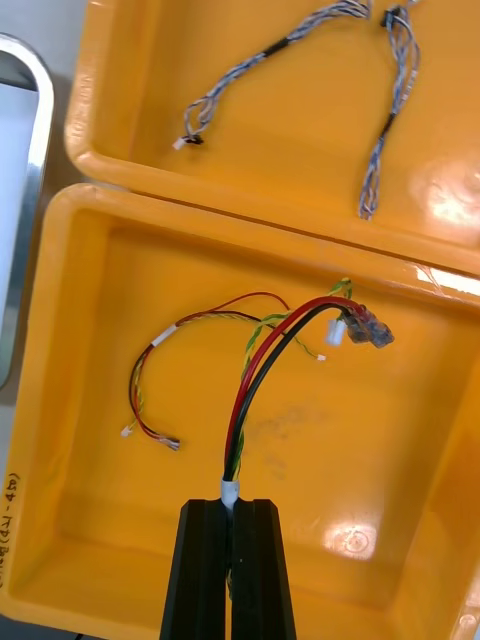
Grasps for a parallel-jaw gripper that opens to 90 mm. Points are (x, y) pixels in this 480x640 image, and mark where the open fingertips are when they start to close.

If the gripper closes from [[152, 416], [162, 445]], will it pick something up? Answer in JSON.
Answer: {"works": false, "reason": "slips"}

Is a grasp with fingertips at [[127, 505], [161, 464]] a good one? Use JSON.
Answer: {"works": false, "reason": "misses"}

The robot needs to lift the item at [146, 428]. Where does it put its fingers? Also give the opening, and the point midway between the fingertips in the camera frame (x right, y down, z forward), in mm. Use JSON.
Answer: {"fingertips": [[146, 445], [165, 418]], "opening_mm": 28, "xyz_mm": [-61, 91, 320]}

